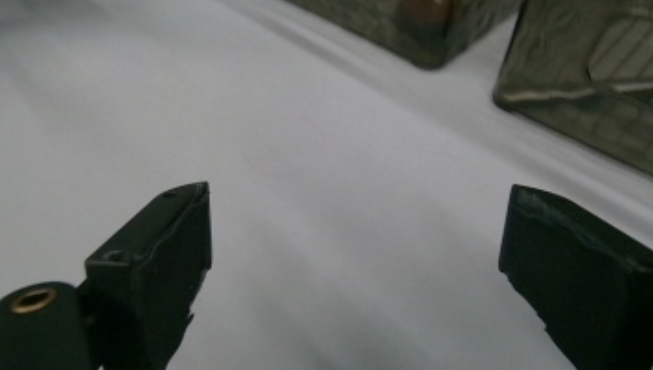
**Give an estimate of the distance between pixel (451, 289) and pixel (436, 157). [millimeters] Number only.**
63

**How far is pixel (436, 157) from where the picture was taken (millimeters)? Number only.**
181

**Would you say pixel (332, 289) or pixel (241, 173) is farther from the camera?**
pixel (241, 173)

